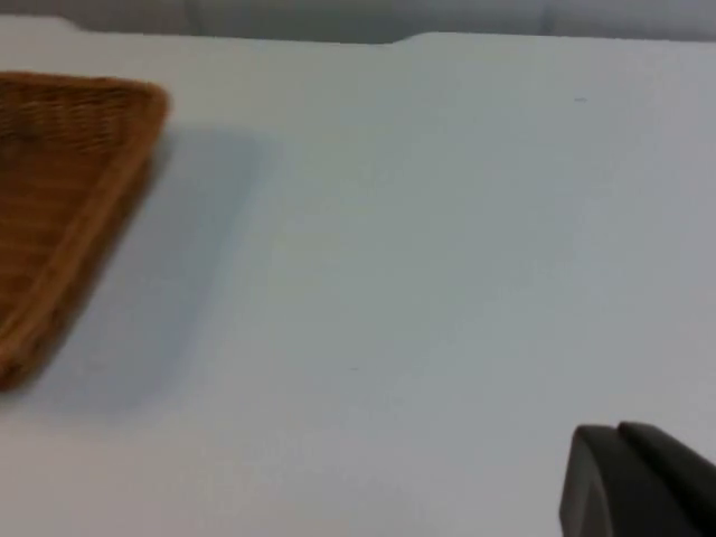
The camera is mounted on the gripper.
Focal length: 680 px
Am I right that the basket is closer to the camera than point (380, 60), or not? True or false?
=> True
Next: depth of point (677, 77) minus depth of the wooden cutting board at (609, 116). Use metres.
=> Not in the image
